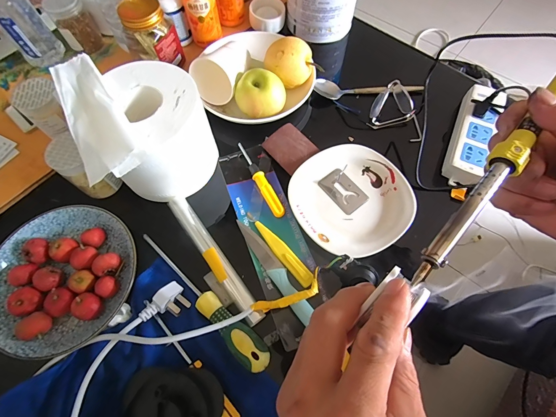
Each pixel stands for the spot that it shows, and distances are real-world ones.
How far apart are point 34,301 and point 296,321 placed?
0.309m

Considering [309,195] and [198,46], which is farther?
[198,46]

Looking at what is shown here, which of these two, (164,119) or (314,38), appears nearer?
(164,119)

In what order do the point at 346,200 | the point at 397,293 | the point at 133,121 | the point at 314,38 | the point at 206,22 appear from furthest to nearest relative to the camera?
the point at 314,38, the point at 206,22, the point at 346,200, the point at 133,121, the point at 397,293

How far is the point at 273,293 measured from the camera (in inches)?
14.54

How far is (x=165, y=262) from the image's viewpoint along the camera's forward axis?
38.4cm

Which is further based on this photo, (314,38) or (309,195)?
(314,38)

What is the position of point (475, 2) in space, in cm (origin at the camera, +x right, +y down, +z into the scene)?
(90.0, -93.8, 133.8)

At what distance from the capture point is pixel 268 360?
32.3 centimetres

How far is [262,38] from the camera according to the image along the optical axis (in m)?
0.512

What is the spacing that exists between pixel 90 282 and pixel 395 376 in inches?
13.64

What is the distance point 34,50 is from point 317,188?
52.6 centimetres

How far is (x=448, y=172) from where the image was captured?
42.8 cm

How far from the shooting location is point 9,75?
51.6cm

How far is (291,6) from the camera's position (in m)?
0.523

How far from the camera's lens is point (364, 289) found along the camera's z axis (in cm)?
20.3

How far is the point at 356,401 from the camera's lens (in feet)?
0.473

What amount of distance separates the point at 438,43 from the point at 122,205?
1283 mm

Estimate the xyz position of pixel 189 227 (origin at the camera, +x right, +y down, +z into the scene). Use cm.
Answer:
(-11.9, 2.5, 39.7)

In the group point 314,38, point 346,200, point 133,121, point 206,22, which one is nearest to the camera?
point 133,121

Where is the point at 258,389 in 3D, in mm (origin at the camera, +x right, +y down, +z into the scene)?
(-22, 203, 329)

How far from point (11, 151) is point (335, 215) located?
503 millimetres

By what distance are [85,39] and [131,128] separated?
1.095ft
